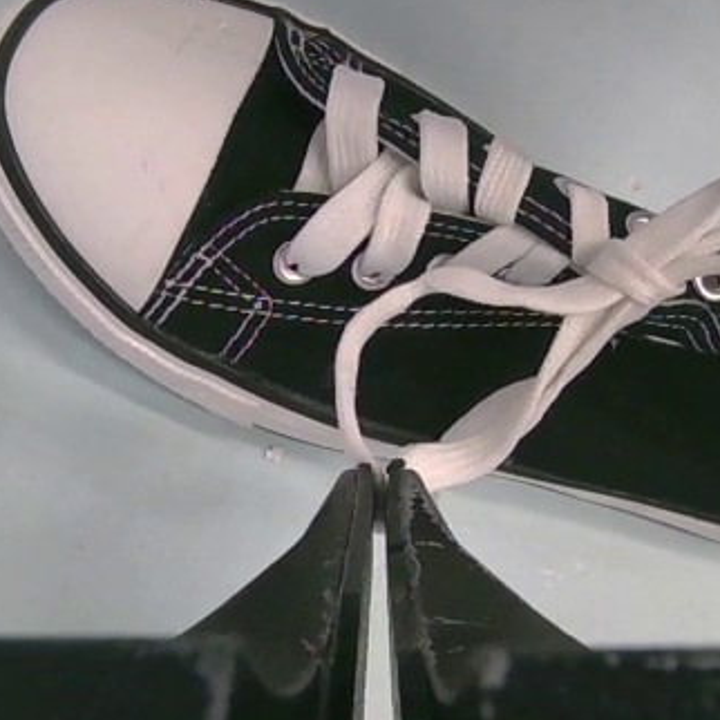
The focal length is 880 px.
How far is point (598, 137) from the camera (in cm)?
24.6
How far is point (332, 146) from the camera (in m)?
0.176
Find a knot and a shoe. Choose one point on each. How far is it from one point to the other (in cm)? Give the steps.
Knot: at (616, 262), depth: about 16.4 cm
Shoe: at (238, 195), depth: about 18.0 cm
Difference in the image plane: about 7.6 cm
Depth difference = 18.0 - 16.4 = 1.6 cm
Total distance = sqrt(difference in the image plane^2 + depth difference^2) = sqrt(7.6^2 + 1.6^2) = 7.8 cm
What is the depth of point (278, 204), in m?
0.181
